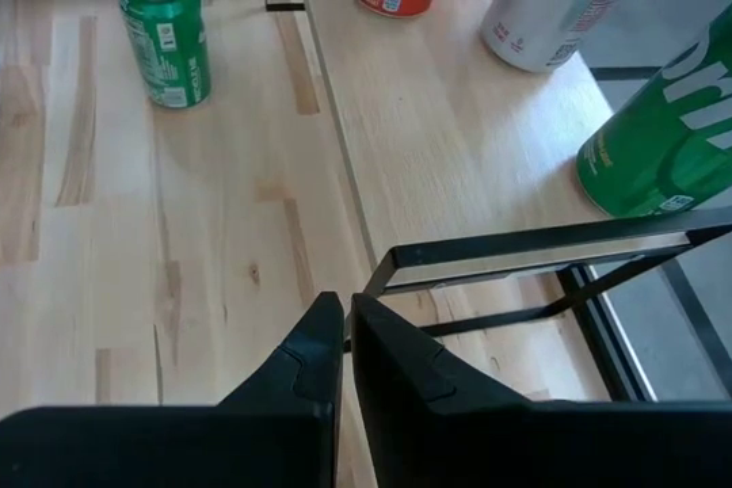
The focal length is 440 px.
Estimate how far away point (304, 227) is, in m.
0.398
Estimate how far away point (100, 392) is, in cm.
31.9
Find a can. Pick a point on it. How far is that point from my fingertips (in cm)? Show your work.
Where the fingertips would meet: at (356, 315), depth ≈ 10.9 cm
Can: at (163, 21), depth ≈ 33.9 cm
Forward = object depth - fingertip depth = 33.9 - 10.9 = 23.0 cm
Right of the fingertips ≈ -12.7 cm
Down from the fingertips ≈ -18.8 cm
Straight-line distance = √(forward² + right² + down²) = √(23.0² + (-12.7)² + (-18.8)²) = 32.3 cm
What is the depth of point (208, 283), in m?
0.364
